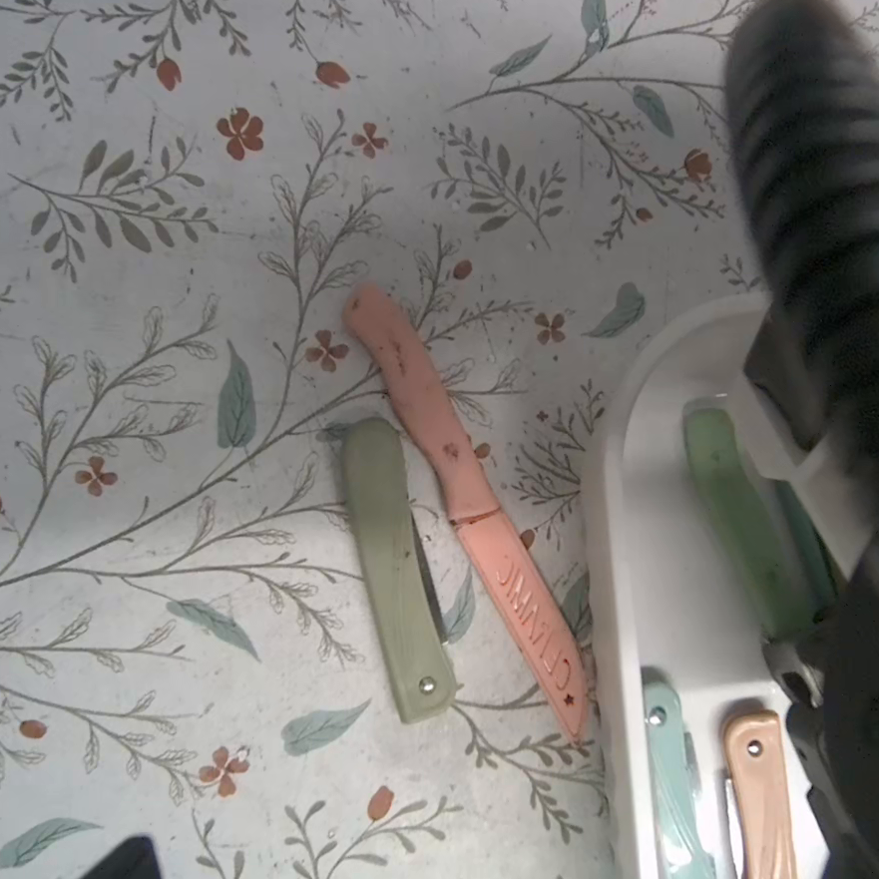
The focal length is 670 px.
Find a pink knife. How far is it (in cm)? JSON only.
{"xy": [378, 321], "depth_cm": 23.6}
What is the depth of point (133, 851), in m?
0.09
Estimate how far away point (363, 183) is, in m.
0.25
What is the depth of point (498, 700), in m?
0.24
